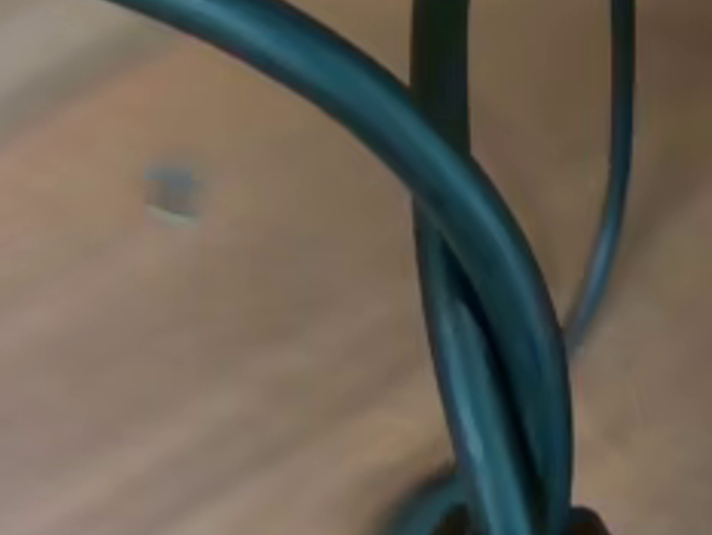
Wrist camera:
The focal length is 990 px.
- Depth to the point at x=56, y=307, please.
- 0.279 meters
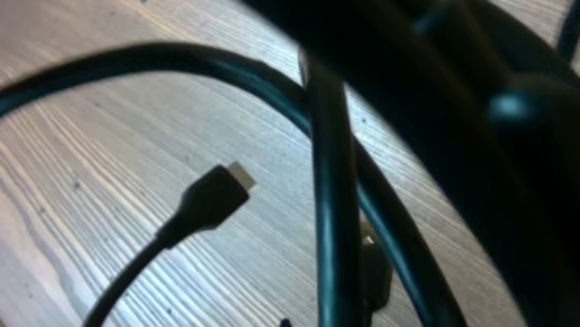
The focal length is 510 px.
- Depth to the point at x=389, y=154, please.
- 0.341 meters
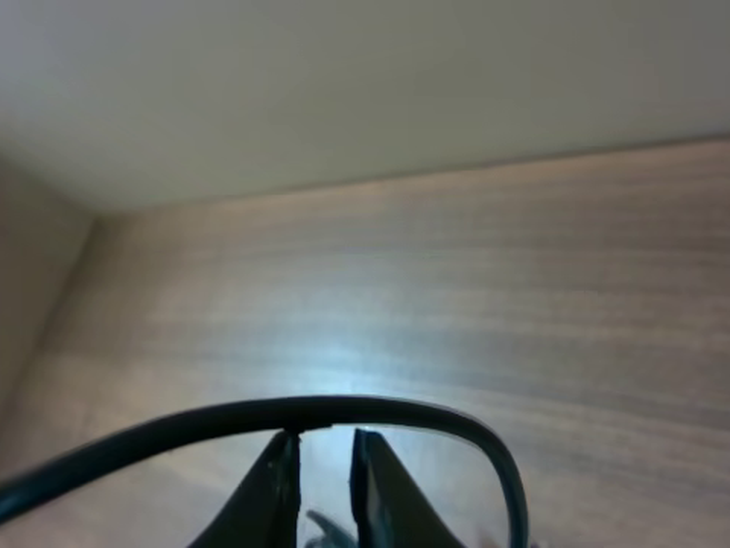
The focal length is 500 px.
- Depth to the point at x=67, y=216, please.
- 0.888 meters
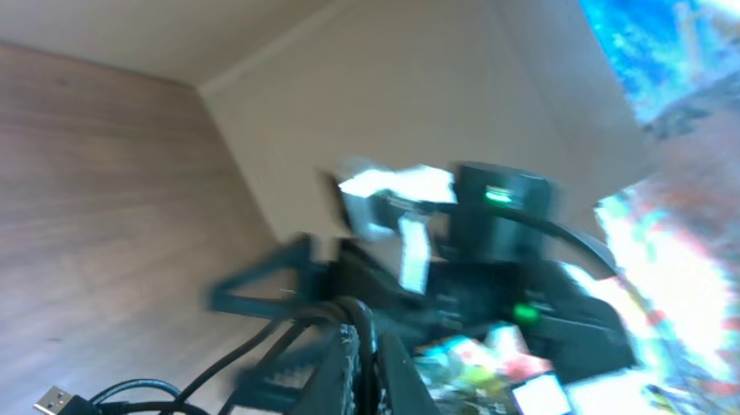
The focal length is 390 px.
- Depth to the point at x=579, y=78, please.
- 0.744 meters
